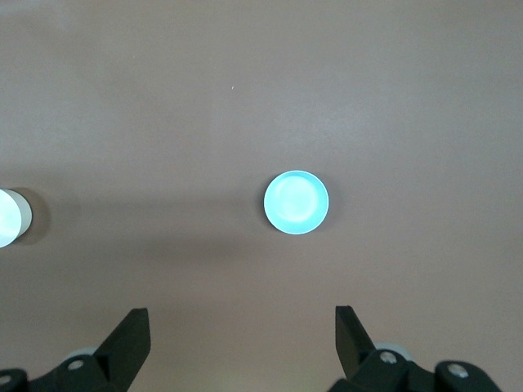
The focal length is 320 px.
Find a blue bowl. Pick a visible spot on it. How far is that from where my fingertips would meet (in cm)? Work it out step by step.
Where the fingertips would meet: pixel (242, 312), depth: about 16.4 cm
Blue bowl: pixel (296, 202), depth: about 62.3 cm
Ahead = object depth - fingertip depth = 62.3 - 16.4 = 45.9 cm
Right of the fingertips: about 7.5 cm
Down from the fingertips: about -5.0 cm
Total distance = sqrt(ahead^2 + right^2 + down^2) = sqrt(45.9^2 + 7.5^2 + (-5.0)^2) = 46.8 cm
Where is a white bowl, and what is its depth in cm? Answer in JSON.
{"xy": [10, 216], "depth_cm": 59.4}
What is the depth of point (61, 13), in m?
0.596
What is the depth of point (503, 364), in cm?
66.4
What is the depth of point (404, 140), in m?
0.609
